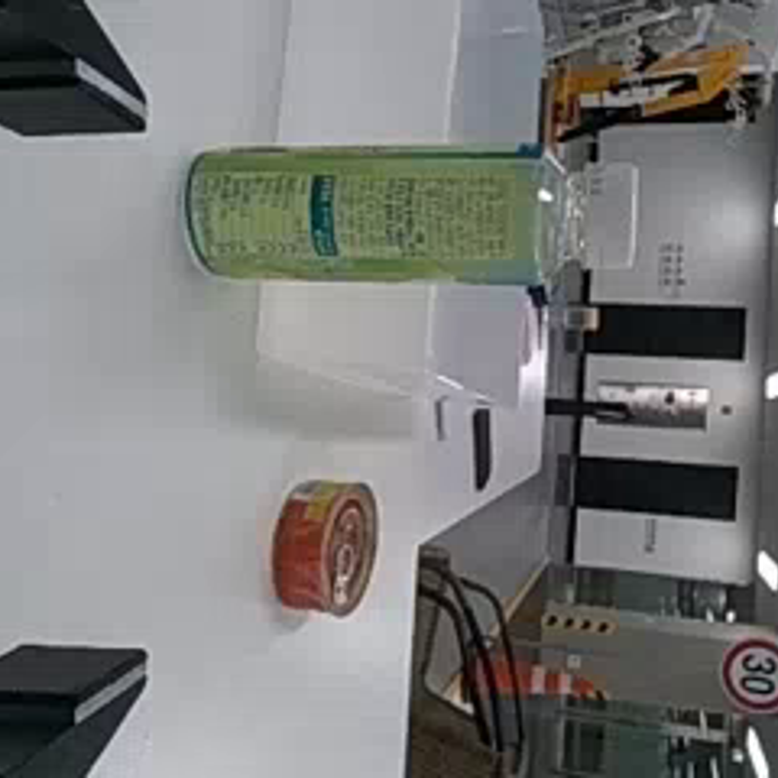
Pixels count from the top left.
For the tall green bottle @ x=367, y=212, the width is 49 millimetres.
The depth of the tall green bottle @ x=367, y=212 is 256 millimetres.
